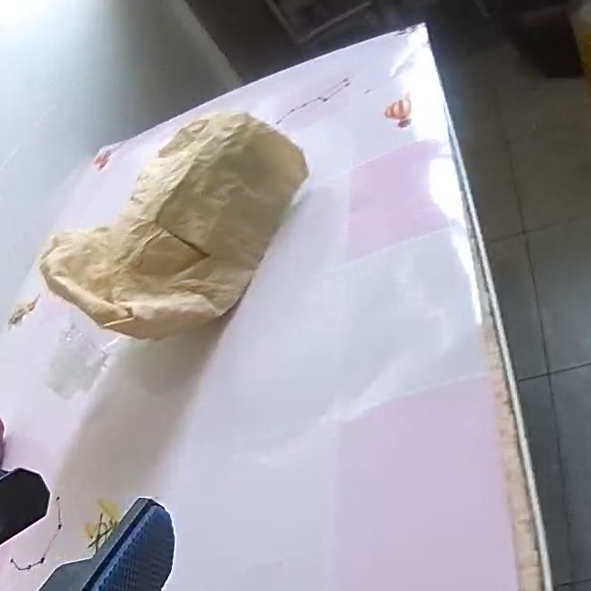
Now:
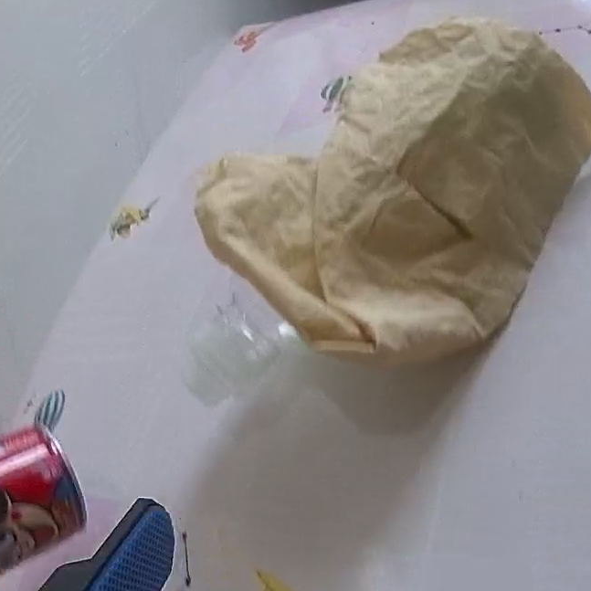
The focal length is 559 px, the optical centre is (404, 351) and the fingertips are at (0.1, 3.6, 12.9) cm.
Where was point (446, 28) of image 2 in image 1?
[194, 124]
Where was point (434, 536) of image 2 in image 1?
[191, 446]
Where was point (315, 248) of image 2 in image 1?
[109, 277]
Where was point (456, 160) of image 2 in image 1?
[192, 208]
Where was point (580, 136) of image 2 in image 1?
[288, 175]
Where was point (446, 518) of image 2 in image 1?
[197, 429]
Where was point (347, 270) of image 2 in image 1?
[127, 286]
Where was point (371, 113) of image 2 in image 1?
[145, 191]
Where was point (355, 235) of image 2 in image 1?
[131, 265]
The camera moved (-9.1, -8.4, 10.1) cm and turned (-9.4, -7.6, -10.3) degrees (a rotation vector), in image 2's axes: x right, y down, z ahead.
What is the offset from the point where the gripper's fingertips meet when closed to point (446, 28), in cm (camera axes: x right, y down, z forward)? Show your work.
Match in image 1: (194, 124)
Lens distortion: too large to triangulate
Depth ≈ 25.9 cm
Right of the camera ≈ 2.2 cm
Down from the camera ≈ -17.1 cm
From the fingertips = (right, down, depth) - fingertips = (2.2, -17.1, 25.9) - (0.1, 3.6, 12.9) = (2.1, -20.7, 13.0) cm
Would closing now pinch that exact spot? no
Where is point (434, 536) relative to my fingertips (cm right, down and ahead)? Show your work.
Match in image 1: (191, 446)
Lens distortion: noticeable, but triangulation still works here
Corrected for the turn = (191, 446) rotated by (9.4, 7.6, 10.3) degrees = (269, 321)
Shift in y = 321 - 536 = -215 px
Pixels from centre = 321 - 351 = -30 px
Depth = (focal length · move down - pixels from centre · move ahead) / shift = (559 · (-8.4) - (-30) · 10.1) / (-215) = (-4695.6 - (-303)) / (-215) = -4392.6 / (-215) = 20.4 cm
Right of the camera ≈ 1.2 cm
Down from the camera ≈ 7.1 cm
From the fingertips = (right, down, depth) - fingertips = (1.2, 7.1, 20.4) - (0.1, 3.6, 12.9) = (1.1, 3.5, 7.5) cm
Would closing now pinch that exact spot? no
